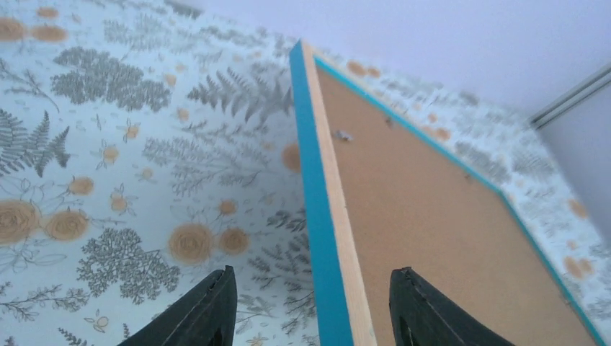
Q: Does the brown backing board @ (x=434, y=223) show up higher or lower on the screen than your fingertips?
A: Higher
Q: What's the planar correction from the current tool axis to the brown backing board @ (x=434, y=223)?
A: Right by 10.6 centimeters, then down by 8.3 centimeters
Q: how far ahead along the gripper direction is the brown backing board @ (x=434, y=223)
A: 15.5 centimeters
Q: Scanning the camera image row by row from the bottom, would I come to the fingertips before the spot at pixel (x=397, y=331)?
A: No
